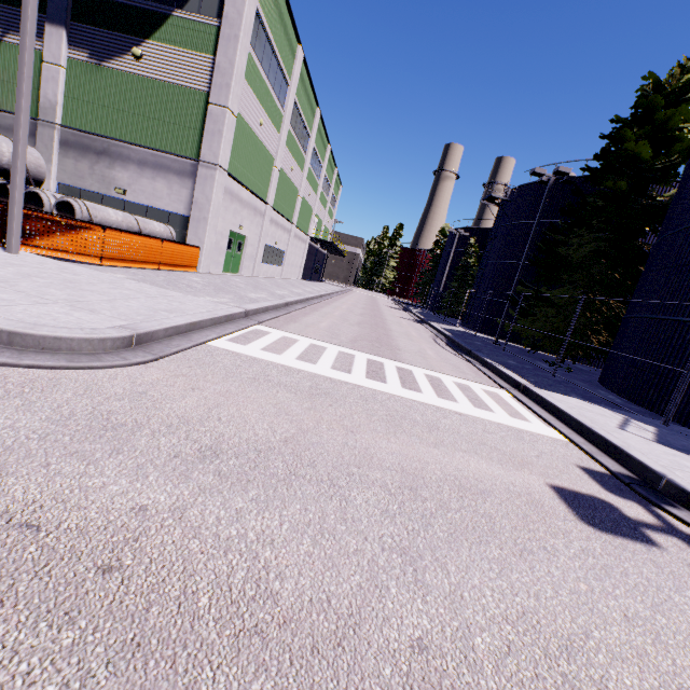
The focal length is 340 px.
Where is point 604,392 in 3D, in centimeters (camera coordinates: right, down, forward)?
(916, 169, 1219)

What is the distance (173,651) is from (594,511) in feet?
13.4

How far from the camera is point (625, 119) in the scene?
1756cm

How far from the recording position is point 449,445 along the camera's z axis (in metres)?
4.43

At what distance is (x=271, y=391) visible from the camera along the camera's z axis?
467cm

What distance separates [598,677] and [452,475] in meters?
1.86

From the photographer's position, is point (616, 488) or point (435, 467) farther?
point (616, 488)

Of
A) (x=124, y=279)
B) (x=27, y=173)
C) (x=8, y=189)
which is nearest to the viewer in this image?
(x=124, y=279)

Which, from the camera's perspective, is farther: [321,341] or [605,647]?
[321,341]

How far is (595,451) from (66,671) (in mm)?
6626

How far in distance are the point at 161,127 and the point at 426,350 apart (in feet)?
52.6

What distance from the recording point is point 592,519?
353 centimetres

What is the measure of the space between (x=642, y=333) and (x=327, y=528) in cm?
1446

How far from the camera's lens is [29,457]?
7.80ft

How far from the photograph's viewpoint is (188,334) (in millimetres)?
6090

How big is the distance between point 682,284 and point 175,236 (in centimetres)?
1992

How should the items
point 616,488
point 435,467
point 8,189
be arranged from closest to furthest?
point 435,467, point 616,488, point 8,189

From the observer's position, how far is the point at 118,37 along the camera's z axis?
617 inches

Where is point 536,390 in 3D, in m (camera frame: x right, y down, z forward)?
(4.55, 1.09, 8.20)

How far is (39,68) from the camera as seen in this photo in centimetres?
1614

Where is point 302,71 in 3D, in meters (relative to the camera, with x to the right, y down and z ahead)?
(-2.99, -19.20, 24.23)

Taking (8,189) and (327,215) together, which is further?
(327,215)

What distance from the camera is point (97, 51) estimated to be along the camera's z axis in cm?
1584
